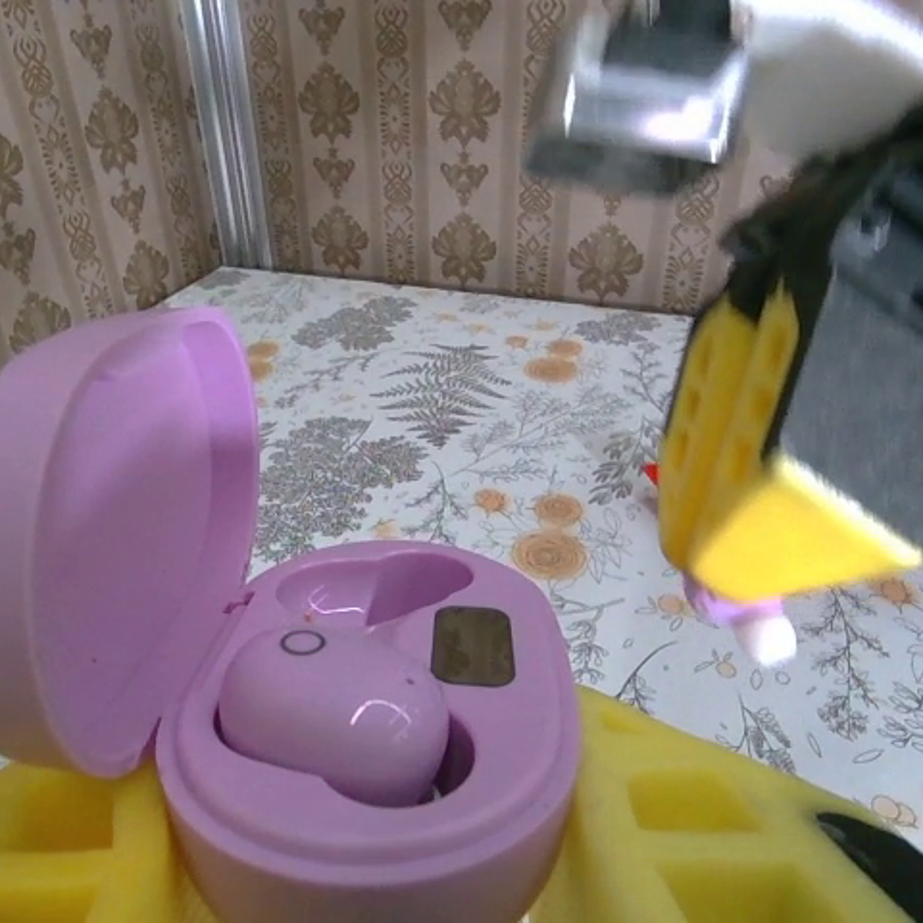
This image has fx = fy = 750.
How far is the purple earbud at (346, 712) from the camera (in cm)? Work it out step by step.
Physical span ≈ 2.1 cm
Endpoints: (228, 665), (443, 751)
Span in pixels = √((443 − 228)² + (751 − 665)²) = 232 px
Depth = focal length × physical span ÷ span in pixels = 750 × 2.1 ÷ 232 = 6.8 cm
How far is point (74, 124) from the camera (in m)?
0.63
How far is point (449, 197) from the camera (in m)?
0.74
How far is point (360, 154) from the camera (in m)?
0.75
